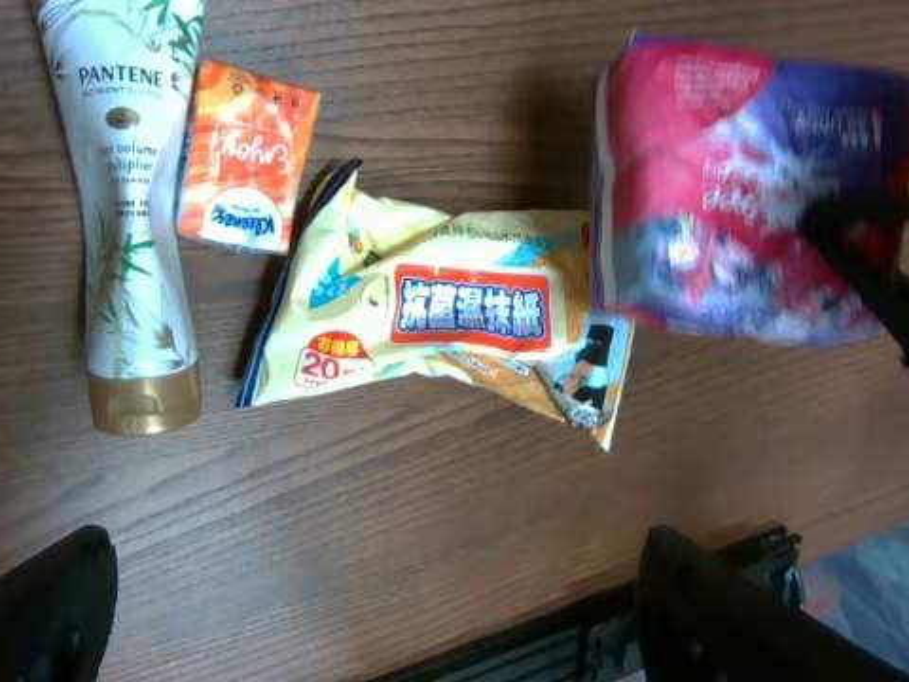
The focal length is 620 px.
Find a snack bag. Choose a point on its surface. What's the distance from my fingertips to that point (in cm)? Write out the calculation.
Where the fingertips would meet: pixel (359, 560), depth ≈ 9.5 cm
Snack bag: pixel (739, 133), depth ≈ 26.0 cm
Ahead = object depth - fingertip depth = 26.0 - 9.5 = 16.5 cm
Right of the fingertips ≈ 16.0 cm
Down from the fingertips ≈ -12.3 cm
Straight-line distance = √(ahead² + right² + down²) = √(16.5² + 16.0² + (-12.3)²) = 26.1 cm
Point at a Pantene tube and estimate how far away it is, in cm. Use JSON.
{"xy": [122, 44], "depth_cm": 22.9}
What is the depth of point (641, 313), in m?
0.28
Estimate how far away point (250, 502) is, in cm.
35.4
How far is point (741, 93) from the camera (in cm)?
26.0
